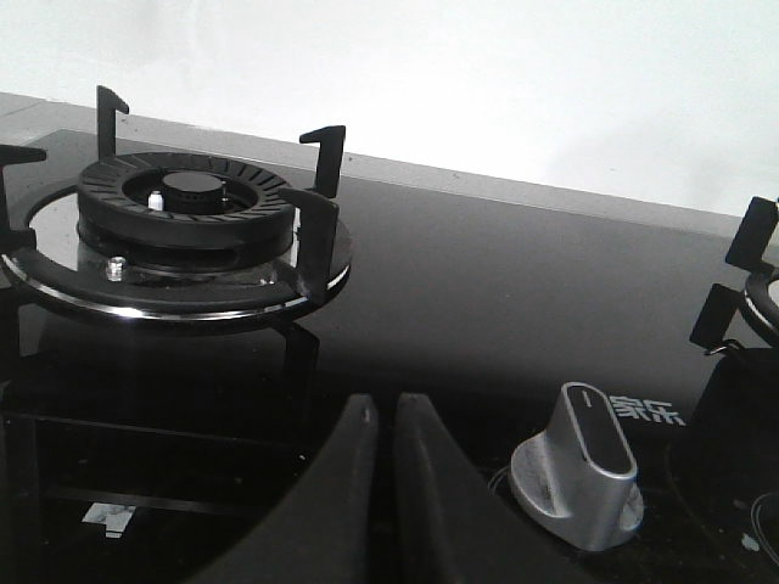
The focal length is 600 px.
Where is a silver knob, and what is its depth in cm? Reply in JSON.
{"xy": [584, 467], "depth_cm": 16.9}
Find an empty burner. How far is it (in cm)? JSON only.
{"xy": [184, 213], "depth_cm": 30.6}
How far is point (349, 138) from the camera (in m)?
0.58
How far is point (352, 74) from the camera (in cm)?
55.4
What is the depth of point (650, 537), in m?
0.20
